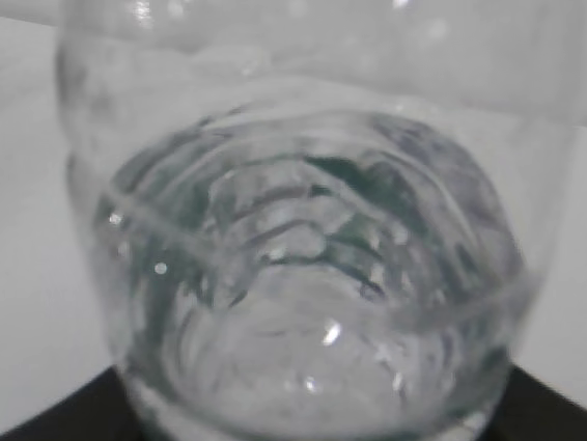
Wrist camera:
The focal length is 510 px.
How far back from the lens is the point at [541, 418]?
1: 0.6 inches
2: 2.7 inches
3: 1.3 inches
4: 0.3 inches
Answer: 2
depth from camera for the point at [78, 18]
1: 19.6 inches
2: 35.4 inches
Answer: 1
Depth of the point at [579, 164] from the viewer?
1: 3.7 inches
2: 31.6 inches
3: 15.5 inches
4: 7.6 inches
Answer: 3
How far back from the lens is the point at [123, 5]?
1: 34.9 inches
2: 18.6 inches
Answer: 2
